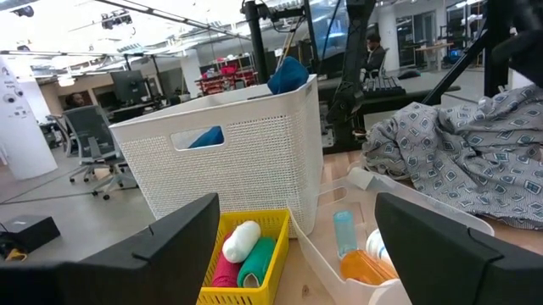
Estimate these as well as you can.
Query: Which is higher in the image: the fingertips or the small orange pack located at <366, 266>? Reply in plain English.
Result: In the image, the fingertips appear higher than the small orange pack located at <366, 266>.
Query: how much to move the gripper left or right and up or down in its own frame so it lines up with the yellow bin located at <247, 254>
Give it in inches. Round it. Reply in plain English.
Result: The in-plane displacement from the gripper axis to the yellow bin located at <247, 254> amounts to 2 inches left and 7 inches down.
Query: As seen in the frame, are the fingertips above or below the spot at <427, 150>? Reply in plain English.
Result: In the frame, the fingertips are below the spot at <427, 150>.
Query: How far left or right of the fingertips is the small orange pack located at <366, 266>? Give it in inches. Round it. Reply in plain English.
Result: Measured left/right from the fingertips, the small orange pack located at <366, 266> sits 3 inches right.
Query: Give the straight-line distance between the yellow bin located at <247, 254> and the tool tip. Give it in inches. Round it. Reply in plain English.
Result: Measured from the fingertips, the yellow bin located at <247, 254> is 10 inches away.
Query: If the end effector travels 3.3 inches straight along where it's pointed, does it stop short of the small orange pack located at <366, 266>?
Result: yep
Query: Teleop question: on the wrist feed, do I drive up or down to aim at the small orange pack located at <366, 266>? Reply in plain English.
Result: For pointing at the small orange pack located at <366, 266>, the required shift in the wrist image is down.
